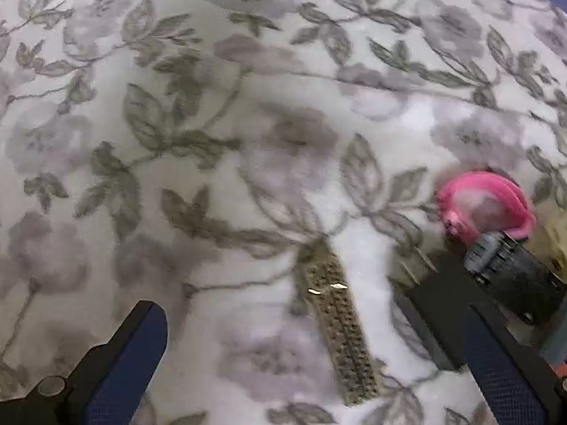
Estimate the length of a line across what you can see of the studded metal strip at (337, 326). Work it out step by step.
Real span: about 2.1 cm
Edge pixels: (320, 332), (358, 319)
Apparent span = sqrt((358 - 320)^2 + (332 - 319)^2) = 40 px
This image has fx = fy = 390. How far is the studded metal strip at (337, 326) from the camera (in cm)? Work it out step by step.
Depth = focal length * real span / apparent span = 390 * 2.1 / 40 = 20.5 cm
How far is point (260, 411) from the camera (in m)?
0.186
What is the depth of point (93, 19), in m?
0.263
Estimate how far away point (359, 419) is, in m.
0.190
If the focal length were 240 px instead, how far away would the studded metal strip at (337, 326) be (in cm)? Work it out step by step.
Depth = focal length * real span / apparent span = 240 * 2.1 / 40 = 12.6 cm
